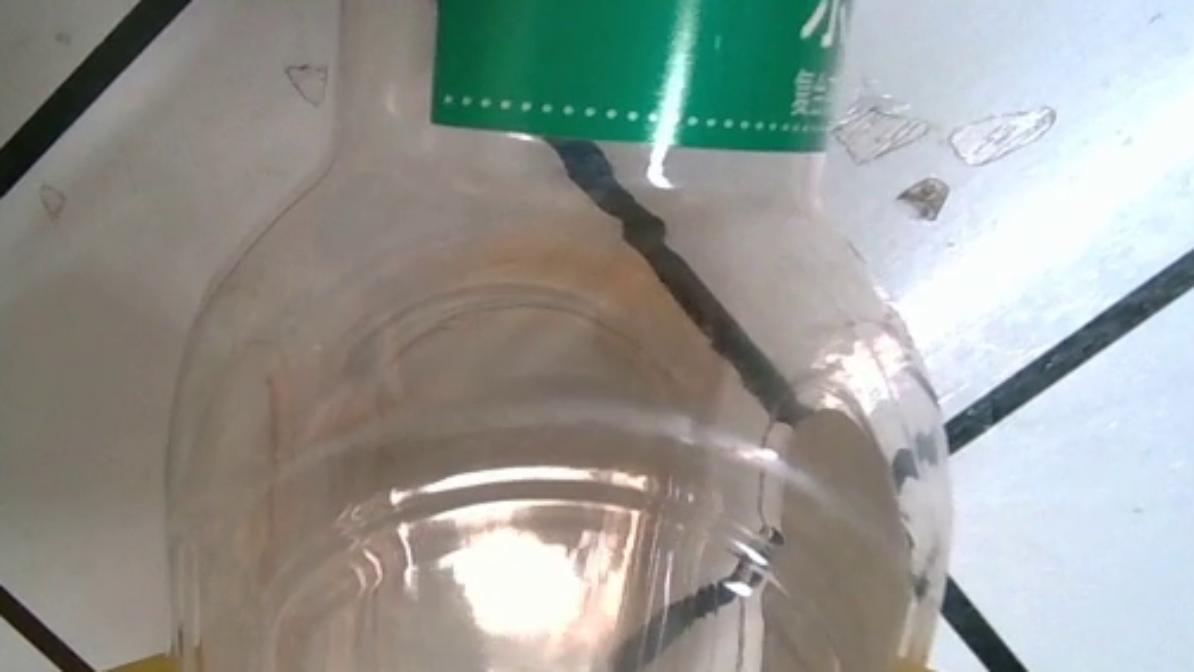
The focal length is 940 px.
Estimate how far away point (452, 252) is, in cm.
10.1
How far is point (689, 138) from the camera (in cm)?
7.9
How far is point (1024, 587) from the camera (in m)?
0.121
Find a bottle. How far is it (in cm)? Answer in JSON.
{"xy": [594, 229], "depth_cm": 10.5}
